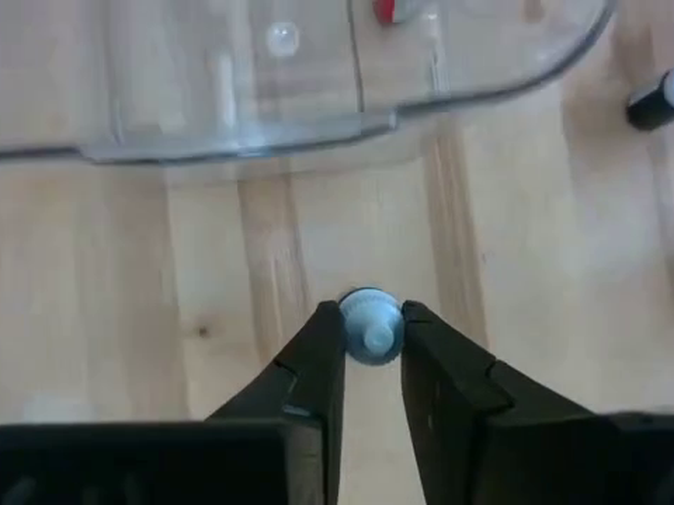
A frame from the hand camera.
[INFO] the tiny dropper bottle near (368,327) distance to camera: 0.098 m
[INFO] pixel (566,473) distance to camera: 0.043 m
[INFO] pixel (528,237) distance to camera: 0.196 m
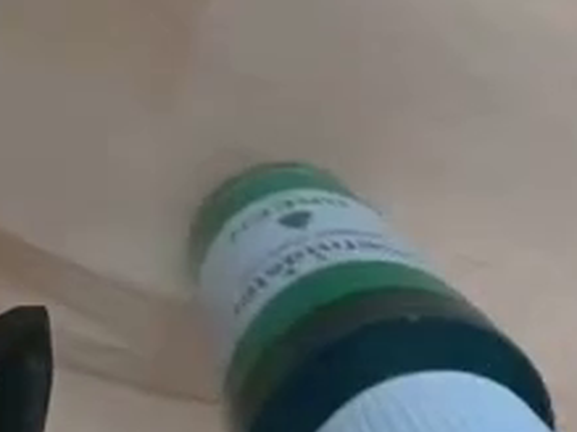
[INFO] pixel (520,364) distance to camera: 0.101 m
[INFO] the green food coloring bottle near (362,364) distance to camera: 0.096 m
[INFO] pixel (59,351) distance to camera: 0.162 m
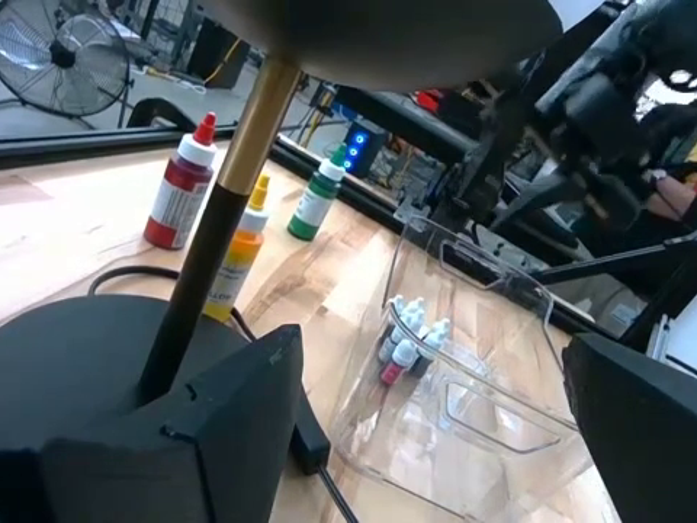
[INFO] pixel (41,400) distance to camera: 0.225 m
[INFO] pixel (170,32) distance to camera: 3.044 m
[INFO] pixel (593,119) distance to camera: 0.337 m
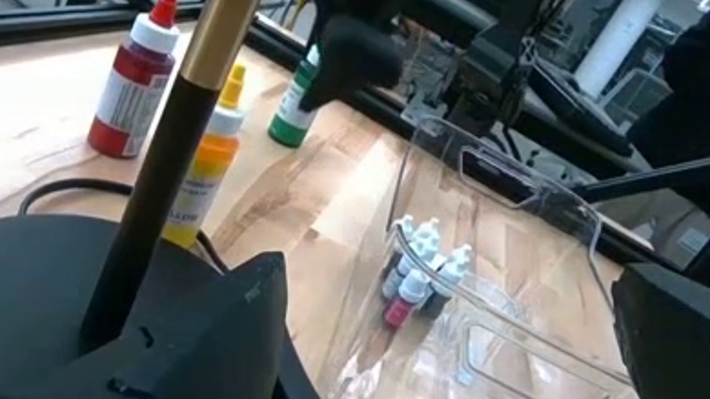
[INFO] pixel (634,35) distance to camera: 3.272 m
[INFO] pixel (206,345) distance to camera: 0.073 m
[INFO] pixel (678,283) distance to camera: 0.088 m
